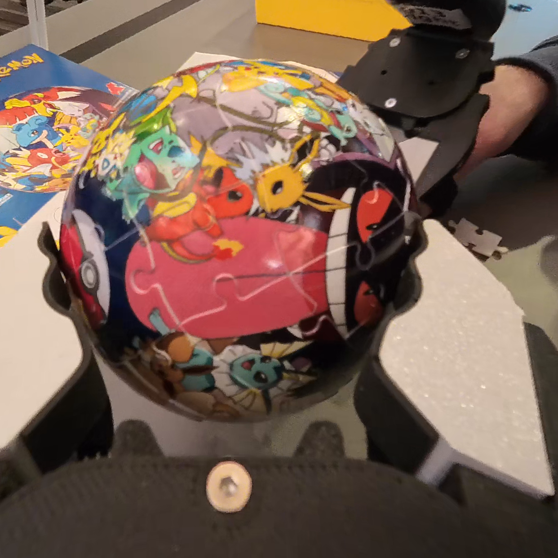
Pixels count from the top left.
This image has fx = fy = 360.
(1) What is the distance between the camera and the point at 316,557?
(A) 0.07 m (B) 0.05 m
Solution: (B) 0.05 m
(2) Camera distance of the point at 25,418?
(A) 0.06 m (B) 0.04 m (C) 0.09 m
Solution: (A) 0.06 m
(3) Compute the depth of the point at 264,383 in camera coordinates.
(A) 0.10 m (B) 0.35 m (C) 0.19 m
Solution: (A) 0.10 m
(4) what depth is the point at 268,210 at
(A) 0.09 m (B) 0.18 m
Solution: (A) 0.09 m
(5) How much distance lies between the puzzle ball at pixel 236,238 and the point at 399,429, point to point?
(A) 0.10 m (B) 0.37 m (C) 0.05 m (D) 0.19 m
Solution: (C) 0.05 m
